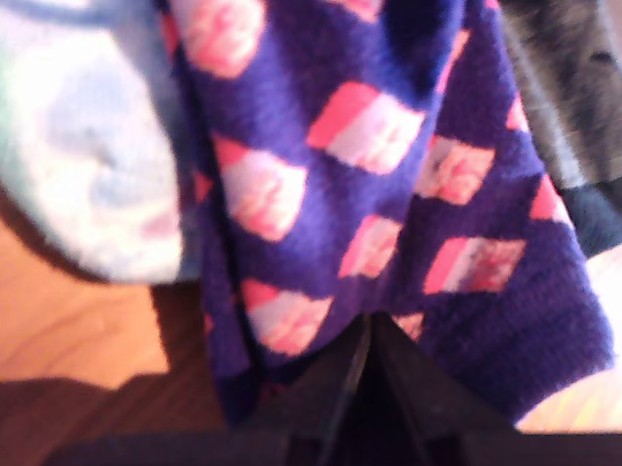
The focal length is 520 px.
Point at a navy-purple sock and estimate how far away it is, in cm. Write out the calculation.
Pixel: (358, 165)
Opposite edges: (199, 201), (528, 135)
Size in the image = √((528 − 199)² + (201 − 135)²) = 336 px
True size ≈ 7.6 cm
Distance = focal length × true size / size in the image = 520 × 7.6 / 336 = 11.8 cm
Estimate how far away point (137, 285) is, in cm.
11.7
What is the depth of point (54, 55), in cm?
9.6
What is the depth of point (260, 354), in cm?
10.6
